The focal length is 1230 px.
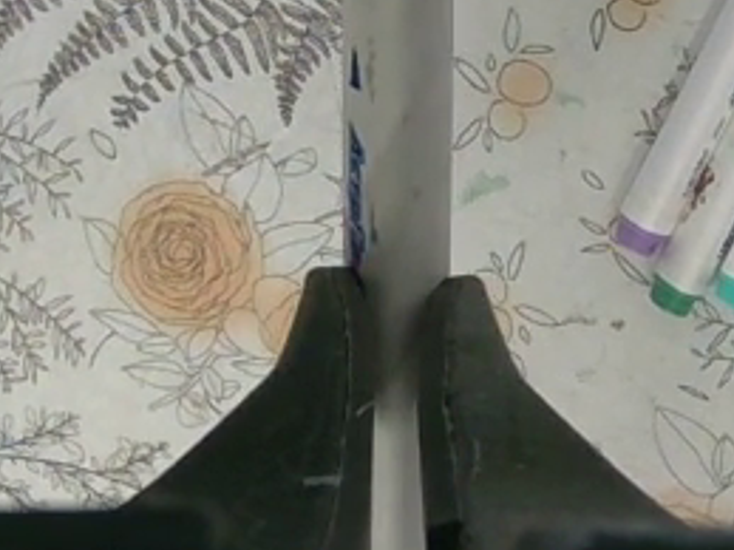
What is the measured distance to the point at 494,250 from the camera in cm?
30.1

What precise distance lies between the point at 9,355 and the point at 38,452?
0.090ft

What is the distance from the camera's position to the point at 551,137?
0.291m

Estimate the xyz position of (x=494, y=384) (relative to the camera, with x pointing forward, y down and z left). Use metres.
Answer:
(0.106, 0.009, -0.011)

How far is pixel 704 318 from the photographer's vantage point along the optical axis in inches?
11.52

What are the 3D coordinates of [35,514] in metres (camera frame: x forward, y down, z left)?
(0.036, 0.007, 0.009)

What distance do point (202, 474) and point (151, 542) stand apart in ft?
0.174

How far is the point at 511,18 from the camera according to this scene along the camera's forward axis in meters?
0.287

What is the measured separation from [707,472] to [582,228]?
6.7 centimetres

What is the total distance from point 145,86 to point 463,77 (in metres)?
0.082

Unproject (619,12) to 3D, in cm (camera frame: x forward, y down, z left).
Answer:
(28.1, -6.2, -5.9)

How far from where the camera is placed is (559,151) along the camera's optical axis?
29.1cm

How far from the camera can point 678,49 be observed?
0.280 m

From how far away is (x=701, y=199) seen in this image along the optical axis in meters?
0.279

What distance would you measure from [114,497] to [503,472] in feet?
0.876

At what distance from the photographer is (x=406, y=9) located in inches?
5.00

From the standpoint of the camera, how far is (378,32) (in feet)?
0.421

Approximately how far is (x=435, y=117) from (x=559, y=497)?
59 millimetres
